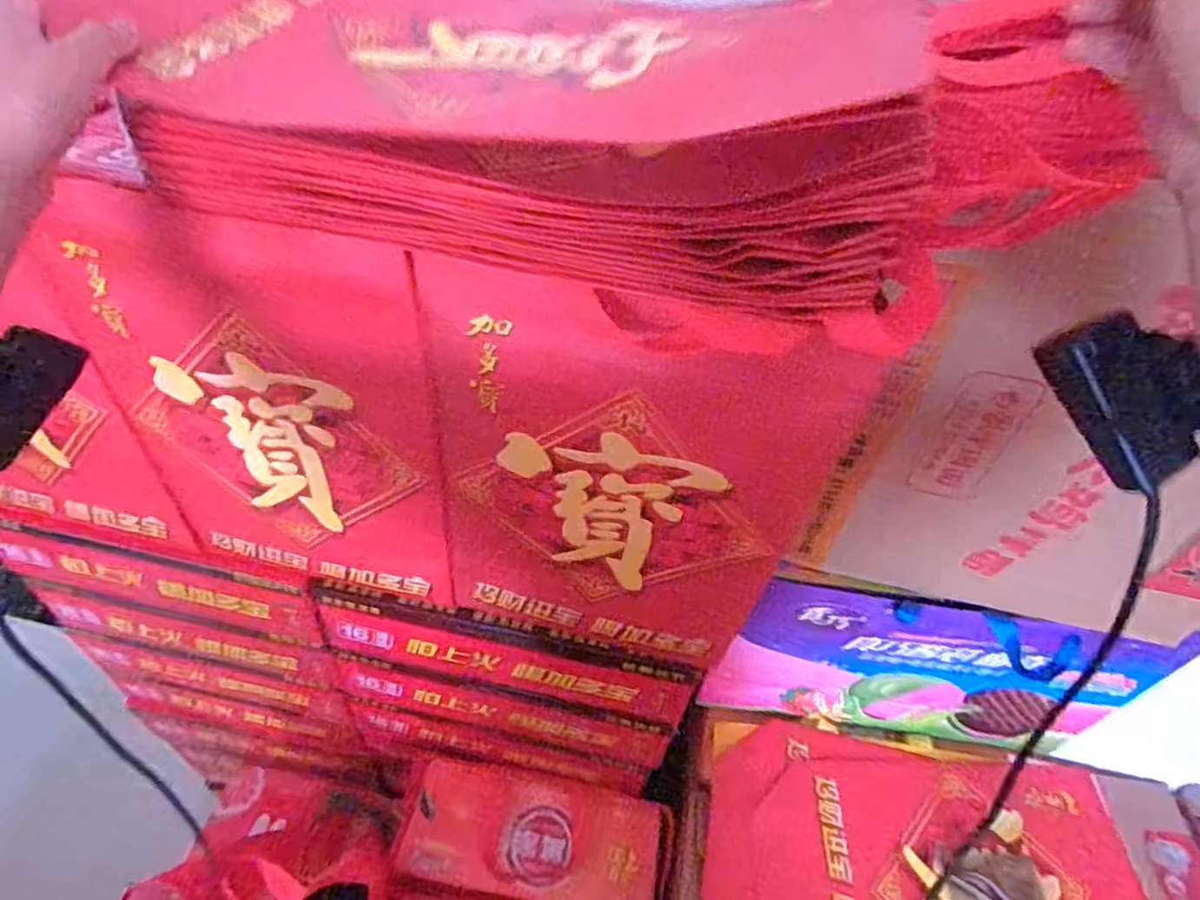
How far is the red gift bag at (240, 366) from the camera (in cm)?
51.7
